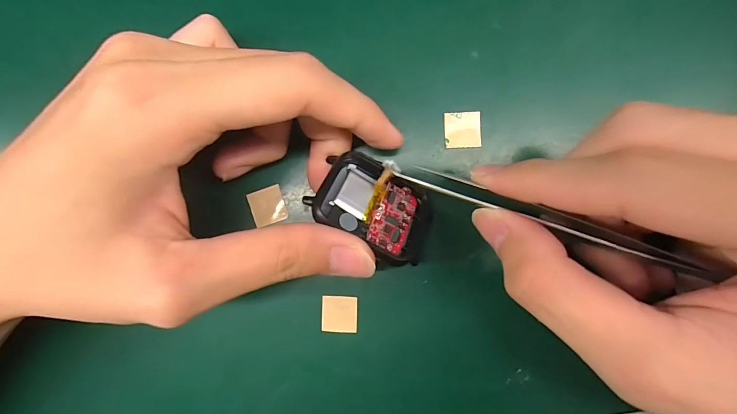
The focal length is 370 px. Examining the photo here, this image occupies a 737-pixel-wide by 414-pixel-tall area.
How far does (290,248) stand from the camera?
4.87 inches

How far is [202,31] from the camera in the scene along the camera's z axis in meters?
0.146

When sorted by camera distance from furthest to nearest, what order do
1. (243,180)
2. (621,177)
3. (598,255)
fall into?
(243,180), (598,255), (621,177)

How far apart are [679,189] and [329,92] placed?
0.321 ft

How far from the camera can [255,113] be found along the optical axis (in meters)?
0.111

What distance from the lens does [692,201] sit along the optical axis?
0.090m

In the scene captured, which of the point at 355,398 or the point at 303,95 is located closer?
the point at 303,95

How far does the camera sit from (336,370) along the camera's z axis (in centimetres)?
16.2

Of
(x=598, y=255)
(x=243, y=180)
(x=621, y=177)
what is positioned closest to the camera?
(x=621, y=177)

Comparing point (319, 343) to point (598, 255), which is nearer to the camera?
point (598, 255)

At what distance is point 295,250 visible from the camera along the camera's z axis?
12.4cm

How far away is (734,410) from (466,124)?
0.121 m

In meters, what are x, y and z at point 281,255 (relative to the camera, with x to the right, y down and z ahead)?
(-0.029, 0.016, 0.123)

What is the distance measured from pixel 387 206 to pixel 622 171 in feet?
0.257

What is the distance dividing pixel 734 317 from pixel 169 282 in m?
0.154

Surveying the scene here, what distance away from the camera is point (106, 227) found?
107 millimetres

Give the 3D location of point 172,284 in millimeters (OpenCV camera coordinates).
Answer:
(-57, 23, 109)

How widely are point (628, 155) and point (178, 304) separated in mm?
134

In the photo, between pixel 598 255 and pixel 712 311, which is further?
pixel 598 255

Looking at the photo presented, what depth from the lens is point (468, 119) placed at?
6.33 inches

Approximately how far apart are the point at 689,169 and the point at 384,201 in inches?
3.65

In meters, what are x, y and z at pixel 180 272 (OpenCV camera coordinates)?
(-0.056, 0.020, 0.112)

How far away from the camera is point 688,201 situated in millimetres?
90
